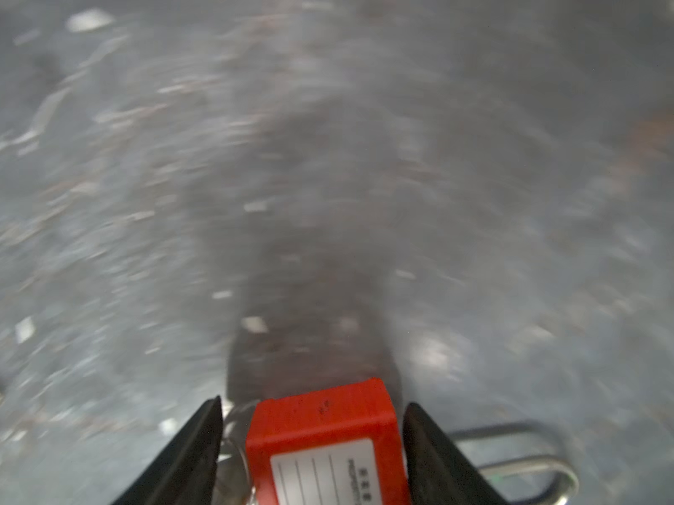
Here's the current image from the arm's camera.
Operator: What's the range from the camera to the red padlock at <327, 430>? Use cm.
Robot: 8.1 cm.
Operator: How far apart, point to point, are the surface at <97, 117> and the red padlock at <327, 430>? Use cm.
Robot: 11.7 cm.
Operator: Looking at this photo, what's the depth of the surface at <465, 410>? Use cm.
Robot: 10.6 cm.
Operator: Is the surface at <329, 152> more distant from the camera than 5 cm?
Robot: Yes.
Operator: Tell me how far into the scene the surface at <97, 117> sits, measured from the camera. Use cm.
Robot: 8.7 cm.
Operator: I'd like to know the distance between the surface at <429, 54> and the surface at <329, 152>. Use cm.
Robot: 4.1 cm.
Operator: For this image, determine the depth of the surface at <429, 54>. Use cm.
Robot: 9.0 cm.
